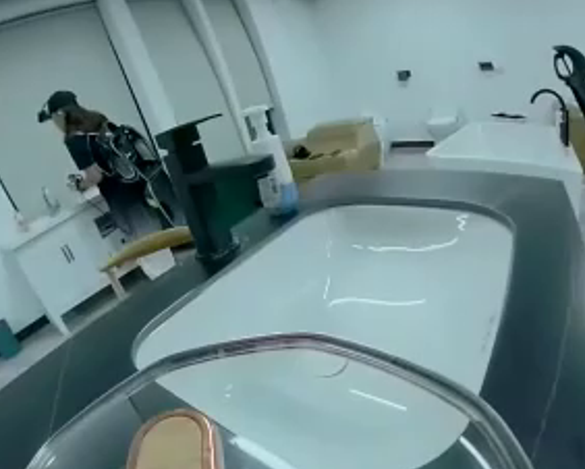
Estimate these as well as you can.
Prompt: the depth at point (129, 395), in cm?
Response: About 19.7 centimetres

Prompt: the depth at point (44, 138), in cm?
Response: About 214.8 centimetres

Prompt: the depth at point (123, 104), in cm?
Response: About 273.8 centimetres

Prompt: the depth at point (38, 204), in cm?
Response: About 207.8 centimetres

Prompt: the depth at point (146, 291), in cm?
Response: About 38.7 centimetres

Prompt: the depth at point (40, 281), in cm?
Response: About 178.3 centimetres

